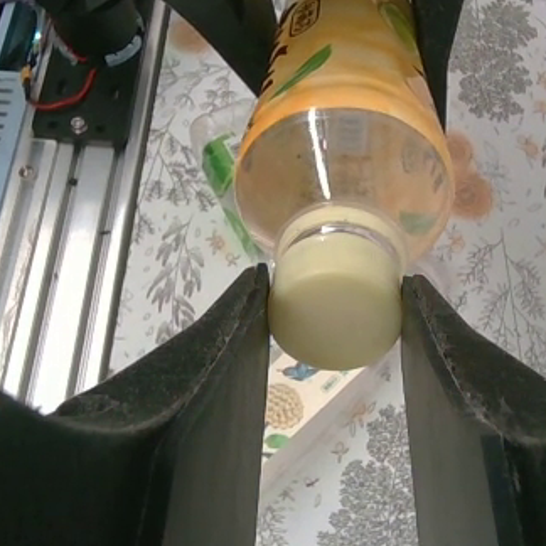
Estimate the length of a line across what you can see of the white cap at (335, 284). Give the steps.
Actual span ≈ 3.6 cm
Edge pixels: (335, 206), (335, 369)
Span in the image = 369 - 206 = 163 px
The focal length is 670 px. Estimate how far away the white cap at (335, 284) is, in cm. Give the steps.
Distance = focal length · actual span / span in the image = 670 · 3.6 / 163 = 14.8 cm
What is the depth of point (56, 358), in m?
0.436
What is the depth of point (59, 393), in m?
0.427
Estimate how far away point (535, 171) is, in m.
0.556
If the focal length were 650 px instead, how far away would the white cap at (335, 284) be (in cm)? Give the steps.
Distance = focal length · actual span / span in the image = 650 · 3.6 / 163 = 14.4 cm
